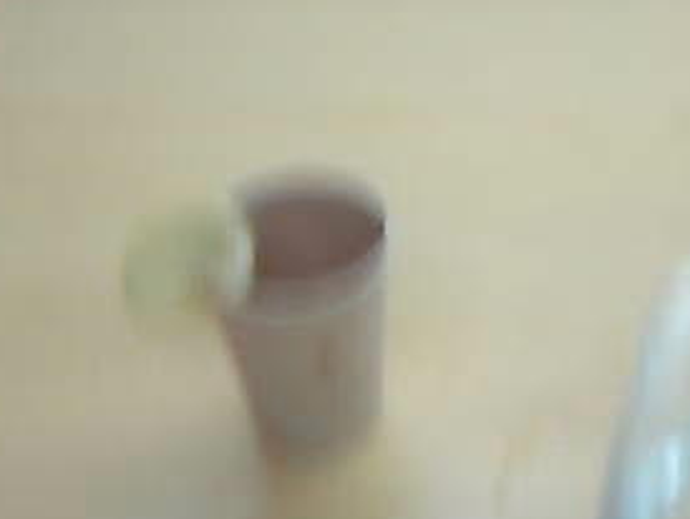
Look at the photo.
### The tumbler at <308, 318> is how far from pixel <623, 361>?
Roughly 0.161 meters in a straight line.

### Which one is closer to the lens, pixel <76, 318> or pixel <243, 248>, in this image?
Should be pixel <243, 248>.

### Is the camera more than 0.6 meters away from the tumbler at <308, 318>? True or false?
false

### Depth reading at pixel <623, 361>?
It's 0.494 meters away.

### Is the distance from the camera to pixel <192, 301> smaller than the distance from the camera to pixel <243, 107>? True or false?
true

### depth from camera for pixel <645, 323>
It's about 0.510 meters away.

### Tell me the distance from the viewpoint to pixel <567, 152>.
Around 0.615 meters.

